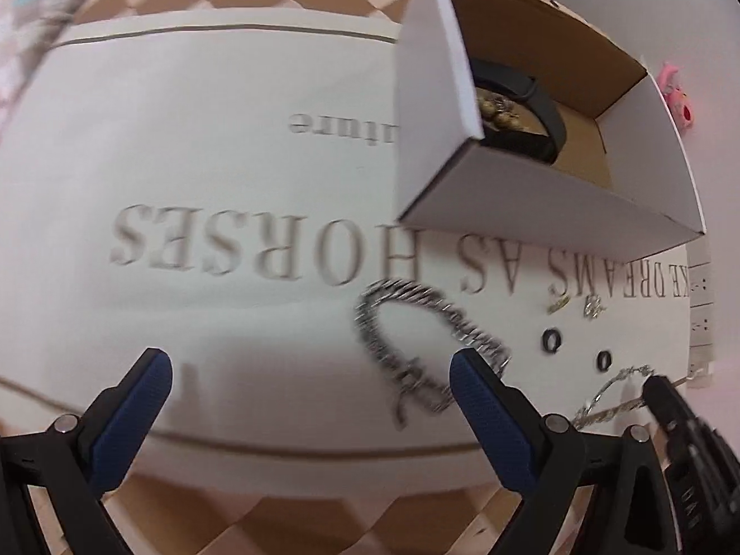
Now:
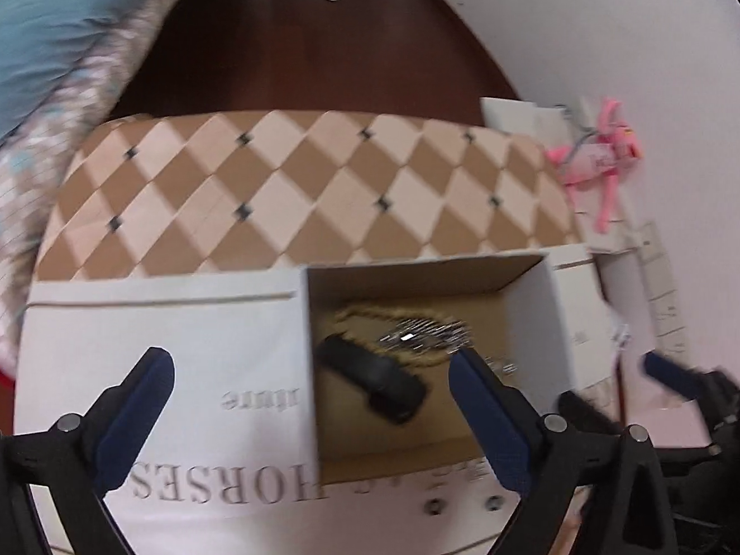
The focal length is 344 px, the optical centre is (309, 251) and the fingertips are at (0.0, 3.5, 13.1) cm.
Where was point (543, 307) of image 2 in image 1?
[650, 126]
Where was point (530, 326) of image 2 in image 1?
[635, 150]
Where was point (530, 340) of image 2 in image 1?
[636, 165]
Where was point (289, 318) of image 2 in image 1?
[387, 55]
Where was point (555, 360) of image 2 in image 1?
[675, 180]
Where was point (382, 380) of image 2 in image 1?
[525, 90]
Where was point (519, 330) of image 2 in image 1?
[621, 157]
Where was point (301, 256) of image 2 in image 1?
[401, 16]
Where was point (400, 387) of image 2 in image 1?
[544, 106]
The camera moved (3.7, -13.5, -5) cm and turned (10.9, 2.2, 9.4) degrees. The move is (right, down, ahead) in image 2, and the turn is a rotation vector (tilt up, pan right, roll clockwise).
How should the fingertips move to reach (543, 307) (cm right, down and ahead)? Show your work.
Match in image 1: (650, 126)
Lens distortion: too large to triangulate
Depth by eye ≈ 20.4 cm
Right of the camera ≈ 16.9 cm
Down from the camera ≈ 4.0 cm
From the fingertips = (right, down, depth) − fingertips = (16.9, 4.0, 20.4) − (0.0, 3.5, 13.1) = (16.9, 0.5, 7.3) cm
Is that point where the fingertips would close? no
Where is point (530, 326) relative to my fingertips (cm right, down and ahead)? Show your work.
Match in image 1: (635, 150)
Lens distortion: too large to triangulate
Depth by eye ≈ 21.8 cm
Right of the camera ≈ 16.8 cm
Down from the camera ≈ 5.7 cm
From the fingertips = (right, down, depth) − fingertips = (16.8, 5.7, 21.8) − (0.0, 3.5, 13.1) = (16.8, 2.2, 8.7) cm
Is that point where the fingertips would close? no
